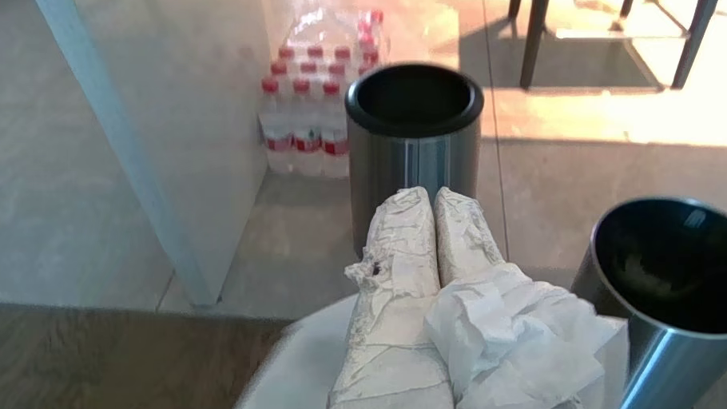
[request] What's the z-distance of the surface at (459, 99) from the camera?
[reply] 32.9 in
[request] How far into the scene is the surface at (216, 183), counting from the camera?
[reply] 36.3 in
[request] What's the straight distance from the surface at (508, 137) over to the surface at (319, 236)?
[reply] 21.0 in
